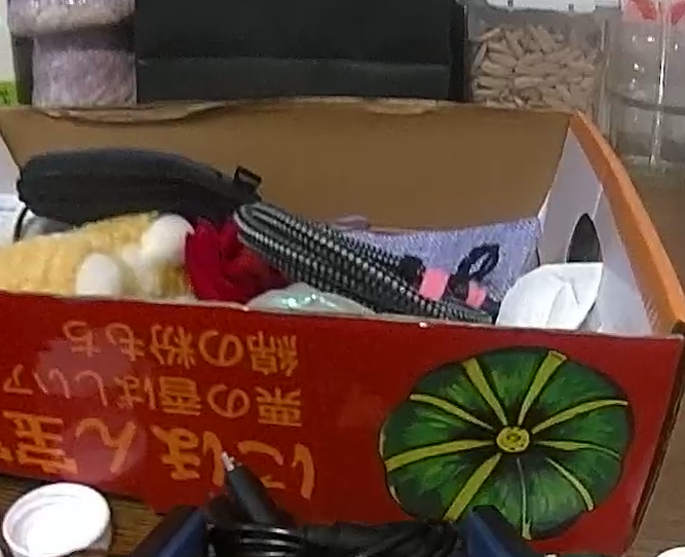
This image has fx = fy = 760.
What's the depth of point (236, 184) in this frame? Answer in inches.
12.8

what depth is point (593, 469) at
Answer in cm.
17.5

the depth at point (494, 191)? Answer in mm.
385

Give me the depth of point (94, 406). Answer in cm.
19.1

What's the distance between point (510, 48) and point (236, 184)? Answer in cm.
30.0

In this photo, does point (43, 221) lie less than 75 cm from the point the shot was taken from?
Yes.

